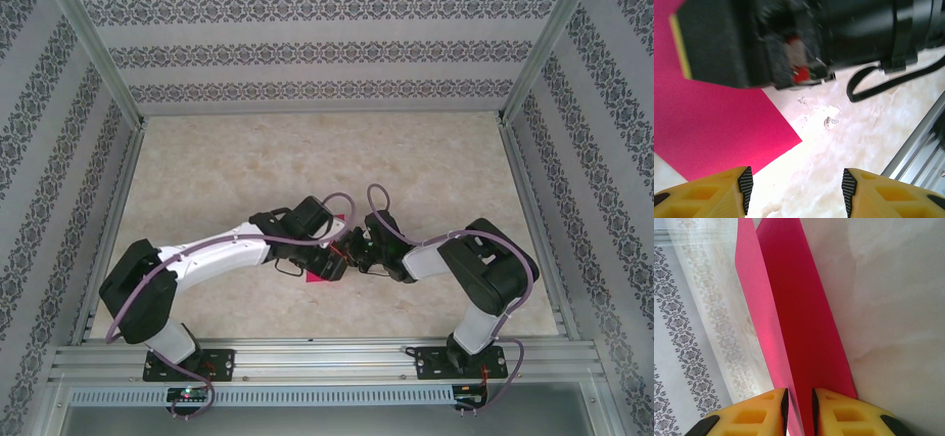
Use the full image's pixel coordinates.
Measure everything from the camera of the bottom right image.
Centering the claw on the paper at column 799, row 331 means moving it zero centimetres to the left and four centimetres up.
